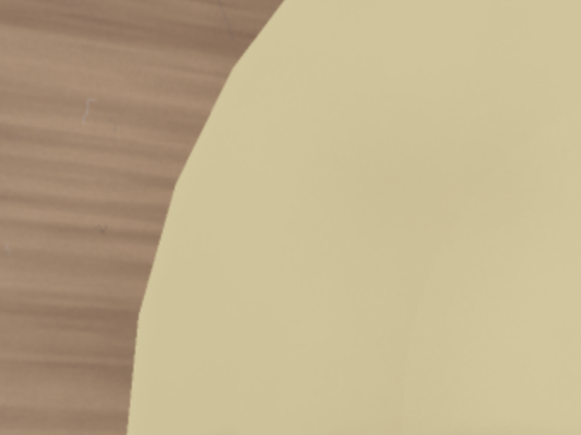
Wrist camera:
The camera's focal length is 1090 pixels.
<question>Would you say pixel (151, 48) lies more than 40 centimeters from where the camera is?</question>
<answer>No.</answer>
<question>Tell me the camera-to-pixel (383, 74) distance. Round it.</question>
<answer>20 centimeters.</answer>
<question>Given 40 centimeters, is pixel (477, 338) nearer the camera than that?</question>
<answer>Yes.</answer>
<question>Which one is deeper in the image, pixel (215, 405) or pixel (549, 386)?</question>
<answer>Pixel (549, 386).</answer>
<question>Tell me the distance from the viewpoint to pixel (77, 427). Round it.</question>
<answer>19 centimeters.</answer>
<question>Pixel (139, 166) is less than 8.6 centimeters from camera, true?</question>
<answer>No.</answer>
